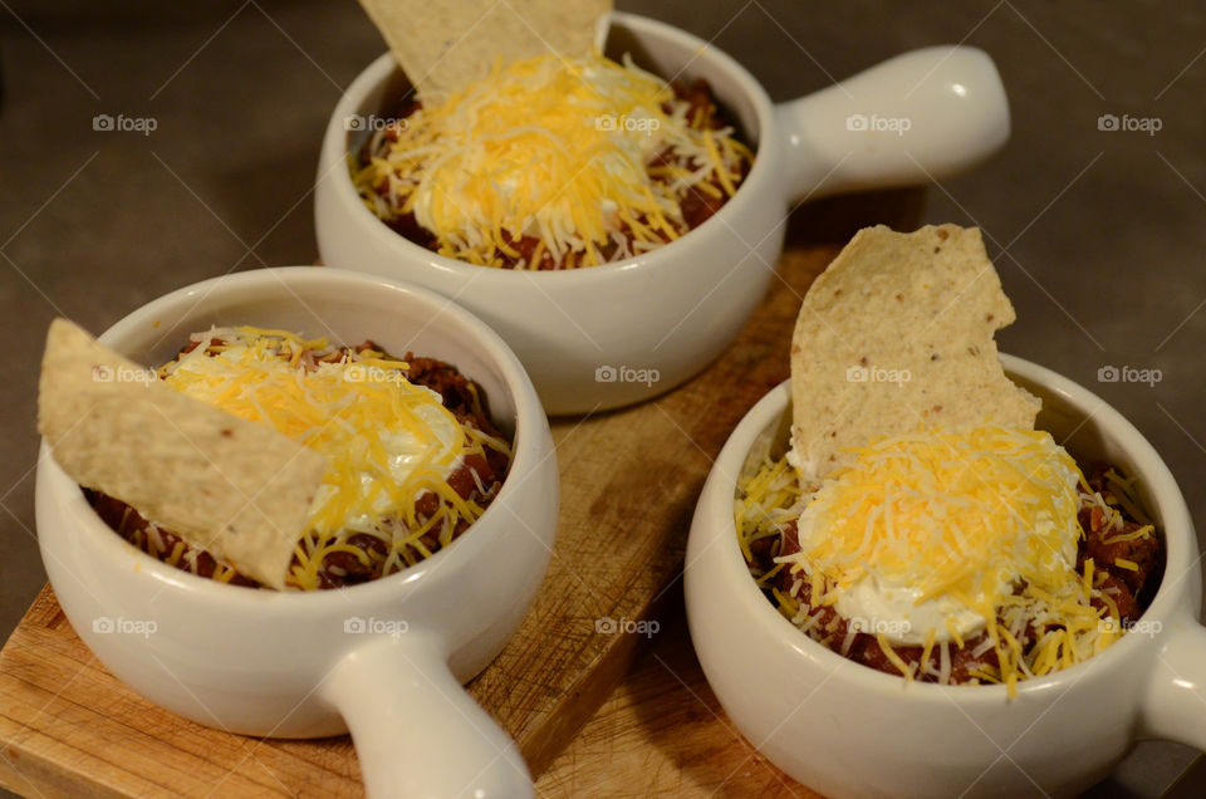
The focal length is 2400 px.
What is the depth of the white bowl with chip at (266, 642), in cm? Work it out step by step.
Edges: (368, 276), (368, 798)
Physical span ≈ 11.9 cm
Apparent span = 798 - 276 = 522 px
Depth = focal length × physical span / apparent span = 2400 × 11.9 / 522 = 54.7 cm
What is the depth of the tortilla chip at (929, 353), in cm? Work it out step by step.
Edges: (977, 230), (803, 482)
Physical span ≈ 7.6 cm
Apparent span = √((977 - 803)² + (482 - 230)²) = 306 px
Depth = focal length × physical span / apparent span = 2400 × 7.6 / 306 = 59.6 cm
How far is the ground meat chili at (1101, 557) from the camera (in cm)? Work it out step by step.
Edges: (744, 560), (1162, 565)
Physical span ≈ 10.0 cm
Apparent span = √((1162 - 744)² + (565 - 560)²) = 418 px
Depth = focal length × physical span / apparent span = 2400 × 10.0 / 418 = 57.4 cm
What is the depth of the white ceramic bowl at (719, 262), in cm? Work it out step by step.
Edges: (317, 250), (1012, 118)
Physical span ≈ 19.7 cm
Apparent span = √((1012 - 317)² + (250 - 118)²) = 707 px
Depth = focal length × physical span / apparent span = 2400 × 19.7 / 707 = 66.9 cm
